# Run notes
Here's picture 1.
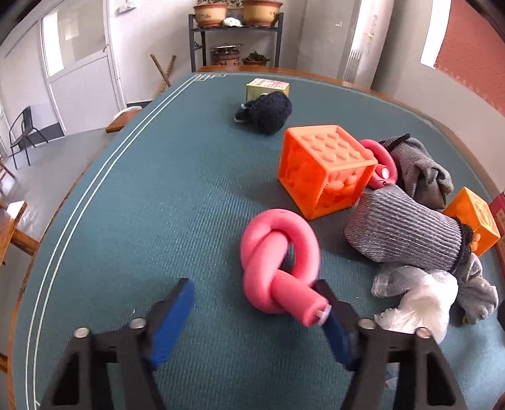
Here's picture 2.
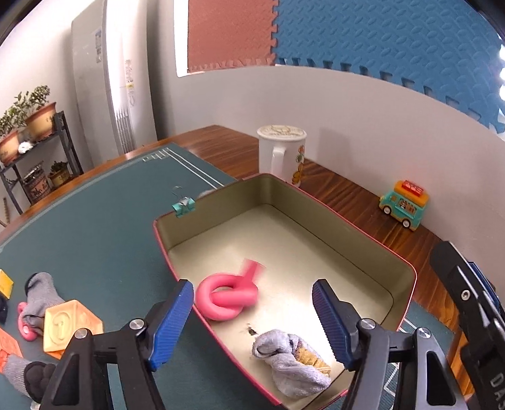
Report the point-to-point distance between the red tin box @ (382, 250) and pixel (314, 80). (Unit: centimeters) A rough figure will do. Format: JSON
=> {"value_cm": 37}
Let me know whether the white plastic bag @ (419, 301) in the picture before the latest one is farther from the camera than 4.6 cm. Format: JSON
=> {"value": true}
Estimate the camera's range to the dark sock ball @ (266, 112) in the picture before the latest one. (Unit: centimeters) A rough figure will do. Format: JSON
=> {"value_cm": 21}
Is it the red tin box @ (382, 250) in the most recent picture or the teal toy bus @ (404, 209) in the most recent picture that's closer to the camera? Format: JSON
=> {"value": "red tin box"}
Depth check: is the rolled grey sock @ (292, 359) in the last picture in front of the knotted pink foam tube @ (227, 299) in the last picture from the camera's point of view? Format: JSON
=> {"value": true}
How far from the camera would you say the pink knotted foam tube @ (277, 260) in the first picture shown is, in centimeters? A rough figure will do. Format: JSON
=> {"value_cm": 11}
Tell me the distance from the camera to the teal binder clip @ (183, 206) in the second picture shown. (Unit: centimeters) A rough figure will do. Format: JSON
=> {"value_cm": 23}
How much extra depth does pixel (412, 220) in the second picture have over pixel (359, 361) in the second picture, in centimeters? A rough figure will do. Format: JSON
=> {"value_cm": 22}
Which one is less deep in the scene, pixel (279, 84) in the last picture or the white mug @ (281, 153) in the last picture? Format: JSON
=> {"value": "white mug @ (281, 153) in the last picture"}
